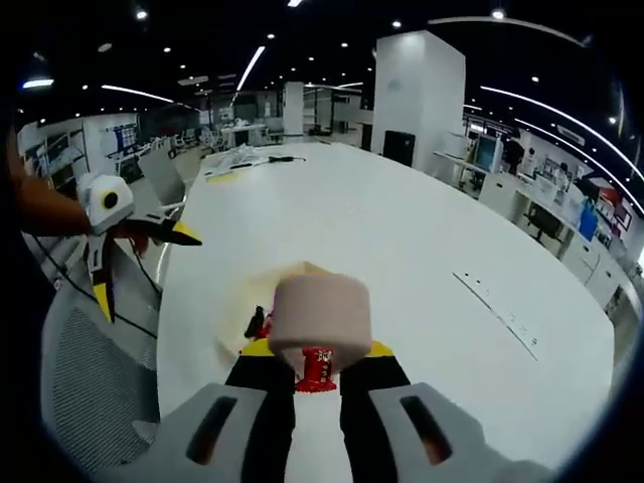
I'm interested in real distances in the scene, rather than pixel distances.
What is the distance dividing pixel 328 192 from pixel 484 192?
1.991 metres

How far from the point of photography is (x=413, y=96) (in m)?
2.155

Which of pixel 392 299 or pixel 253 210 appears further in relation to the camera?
pixel 253 210

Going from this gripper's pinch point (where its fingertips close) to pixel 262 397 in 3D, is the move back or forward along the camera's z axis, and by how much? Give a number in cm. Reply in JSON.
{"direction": "back", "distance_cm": 7.5}

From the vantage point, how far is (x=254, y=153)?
120.2 centimetres

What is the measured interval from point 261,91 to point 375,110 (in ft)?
14.593

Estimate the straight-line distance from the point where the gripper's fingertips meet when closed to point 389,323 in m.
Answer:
0.210

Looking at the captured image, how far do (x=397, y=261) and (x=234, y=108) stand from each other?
7.012 meters

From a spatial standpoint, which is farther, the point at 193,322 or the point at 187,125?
the point at 187,125

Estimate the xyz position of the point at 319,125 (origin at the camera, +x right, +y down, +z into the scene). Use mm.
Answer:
(3, -3651, 5820)

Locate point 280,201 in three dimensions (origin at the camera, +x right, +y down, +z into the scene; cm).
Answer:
(-12.2, -13.2, 64.9)

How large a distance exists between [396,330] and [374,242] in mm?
238

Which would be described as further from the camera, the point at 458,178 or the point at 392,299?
the point at 458,178

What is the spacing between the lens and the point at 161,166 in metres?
1.174

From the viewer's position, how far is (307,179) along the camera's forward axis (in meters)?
0.841

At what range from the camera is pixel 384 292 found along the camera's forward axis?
0.356m

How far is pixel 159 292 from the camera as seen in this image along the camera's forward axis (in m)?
0.323

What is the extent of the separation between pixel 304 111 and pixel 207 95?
3172 mm

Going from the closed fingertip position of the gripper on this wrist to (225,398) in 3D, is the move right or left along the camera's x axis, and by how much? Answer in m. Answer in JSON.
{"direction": "left", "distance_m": 0.042}

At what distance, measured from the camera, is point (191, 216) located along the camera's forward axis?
1.856 ft

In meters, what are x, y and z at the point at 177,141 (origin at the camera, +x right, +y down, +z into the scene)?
(-4.467, -3.241, 5.036)

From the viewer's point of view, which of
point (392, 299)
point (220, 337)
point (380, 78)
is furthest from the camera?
point (380, 78)

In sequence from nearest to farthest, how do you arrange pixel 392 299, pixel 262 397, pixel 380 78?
pixel 262 397, pixel 392 299, pixel 380 78

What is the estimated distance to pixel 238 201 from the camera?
64.9cm

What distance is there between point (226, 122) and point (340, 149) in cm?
583.8

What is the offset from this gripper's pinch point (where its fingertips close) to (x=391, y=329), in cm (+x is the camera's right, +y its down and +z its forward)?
(9.9, 7.5, 16.5)

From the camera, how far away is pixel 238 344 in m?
0.255
